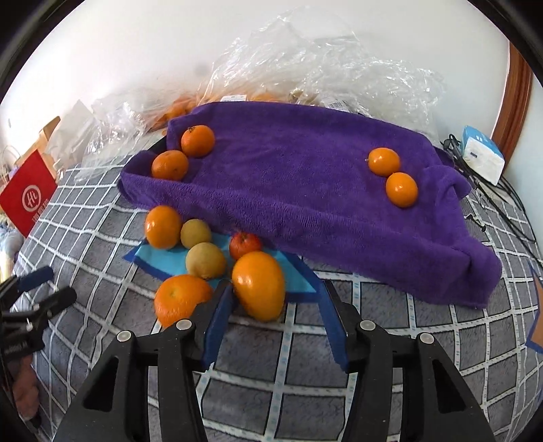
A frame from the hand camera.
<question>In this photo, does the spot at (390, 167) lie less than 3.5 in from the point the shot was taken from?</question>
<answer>Nope.</answer>
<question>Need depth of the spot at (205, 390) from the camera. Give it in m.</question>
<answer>0.090 m.</answer>
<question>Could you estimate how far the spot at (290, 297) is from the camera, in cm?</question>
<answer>13.1 cm.</answer>
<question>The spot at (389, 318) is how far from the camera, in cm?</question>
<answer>11.5 cm.</answer>
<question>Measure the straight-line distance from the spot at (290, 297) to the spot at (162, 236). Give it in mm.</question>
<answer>102 mm.</answer>
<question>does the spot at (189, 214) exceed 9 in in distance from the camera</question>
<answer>Nope.</answer>
